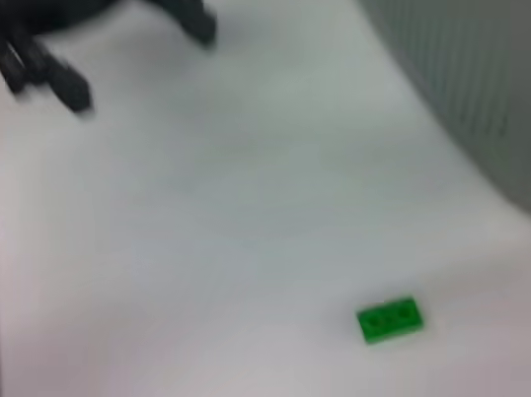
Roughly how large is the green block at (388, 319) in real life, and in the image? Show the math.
Real size ~ 3.4 cm
Edges: (361, 328), (419, 311)
Apparent size = sqrt((419 - 361)**2 + (328 - 311)**2) = 60 px
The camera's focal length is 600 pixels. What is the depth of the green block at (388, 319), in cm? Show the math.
Depth = focal length * real size / apparent size = 600 * 3.4 / 60 = 34.0 cm
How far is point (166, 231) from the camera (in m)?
0.41
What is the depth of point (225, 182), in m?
0.43
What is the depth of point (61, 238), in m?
0.42
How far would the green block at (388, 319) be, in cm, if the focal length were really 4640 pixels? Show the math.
Depth = focal length * real size / apparent size = 4640 * 3.4 / 60 = 262.9 cm
